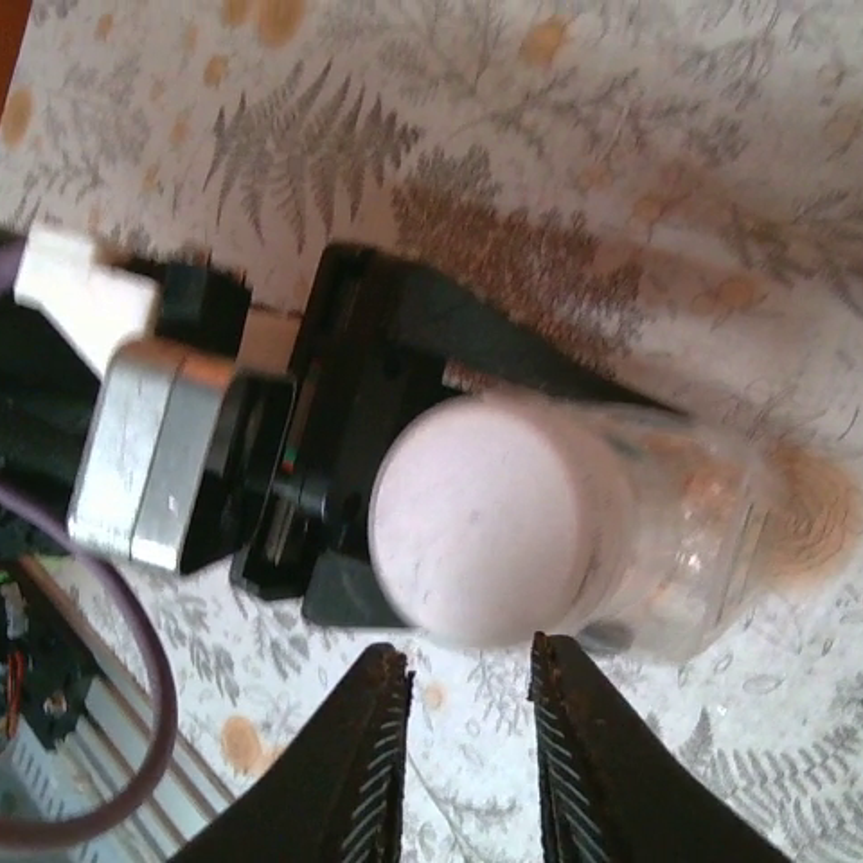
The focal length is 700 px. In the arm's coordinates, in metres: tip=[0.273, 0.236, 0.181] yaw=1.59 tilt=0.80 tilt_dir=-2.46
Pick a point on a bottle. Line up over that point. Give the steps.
Bottle: at (529, 513)
Where the gripper would land: (492, 664)
Offset right in the image ~ 0.007 m
Offset up in the image ~ 0.022 m
Image right, in the arm's axes = (cos(yaw), sin(yaw)) = (cos(1.59), sin(1.59)) = (-0.019, 1.000)
Image up, in the arm's axes = (-sin(yaw), cos(yaw)) = (-1.000, -0.019)
Move = offset right * image right + offset up * image up = 0.007 * (-0.019, 1.000) + 0.022 * (-1.000, -0.019) = (-0.022, 0.007) m
Target = tip + move = (0.273, 0.236) + (-0.022, 0.007) = (0.251, 0.243) m
Distance to move = sqrt((-0.022)**2 + 0.007**2) = 0.023 m
Lined up to begin with (within 0.02 m)? 0.023 >= 0.02, so no
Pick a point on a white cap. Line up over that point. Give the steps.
White cap: at (480, 516)
Where the gripper would land: (492, 664)
Offset right in the image ~ -0.001 m
Offset up in the image ~ 0.022 m
Image right, in the arm's axes = (cos(yaw), sin(yaw)) = (cos(1.59), sin(1.59)) = (-0.019, 1.000)
Image up, in the arm's axes = (-sin(yaw), cos(yaw)) = (-1.000, -0.019)
Move = offset right * image right + offset up * image up = -0.001 * (-0.019, 1.000) + 0.022 * (-1.000, -0.019) = (-0.022, -0.001) m
Target = tip + move = (0.273, 0.236) + (-0.022, -0.001) = (0.251, 0.235) m
Distance to move = sqrt((-0.022)**2 + (-0.001)**2) = 0.022 m
Lined up to begin with (within 0.02 m)? 0.022 >= 0.02, so no
